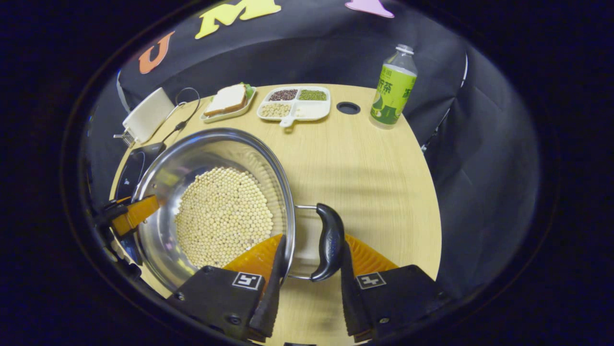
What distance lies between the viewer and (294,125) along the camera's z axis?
0.30 m

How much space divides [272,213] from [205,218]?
113 mm

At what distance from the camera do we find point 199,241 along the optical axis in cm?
17.1

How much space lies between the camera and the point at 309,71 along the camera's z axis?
444mm

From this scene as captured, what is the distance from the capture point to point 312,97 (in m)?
0.33

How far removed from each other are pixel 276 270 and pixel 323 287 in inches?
4.72

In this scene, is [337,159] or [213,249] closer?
[213,249]

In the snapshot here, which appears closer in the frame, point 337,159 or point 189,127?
point 337,159

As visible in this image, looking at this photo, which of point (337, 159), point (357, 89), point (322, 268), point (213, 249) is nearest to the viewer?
point (322, 268)

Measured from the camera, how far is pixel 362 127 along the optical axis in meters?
0.28

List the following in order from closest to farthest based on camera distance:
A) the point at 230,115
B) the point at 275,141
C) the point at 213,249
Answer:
the point at 213,249
the point at 275,141
the point at 230,115

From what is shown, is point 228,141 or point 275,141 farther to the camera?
point 275,141

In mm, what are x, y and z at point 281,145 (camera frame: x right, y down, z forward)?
(-48, -64, 270)

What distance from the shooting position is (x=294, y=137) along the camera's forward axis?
27.9 cm

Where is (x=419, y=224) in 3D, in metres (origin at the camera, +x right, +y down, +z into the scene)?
(0.168, 0.082, 0.180)

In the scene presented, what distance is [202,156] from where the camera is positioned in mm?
202

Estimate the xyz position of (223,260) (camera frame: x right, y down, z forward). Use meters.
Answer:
(-0.114, 0.127, 0.156)

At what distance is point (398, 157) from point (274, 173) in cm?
22.0

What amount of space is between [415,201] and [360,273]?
0.616 ft

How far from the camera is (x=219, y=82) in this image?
0.45 m

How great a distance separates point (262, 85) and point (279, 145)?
1.428 ft

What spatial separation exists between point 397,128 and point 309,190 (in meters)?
0.25

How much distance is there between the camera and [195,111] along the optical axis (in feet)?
1.23
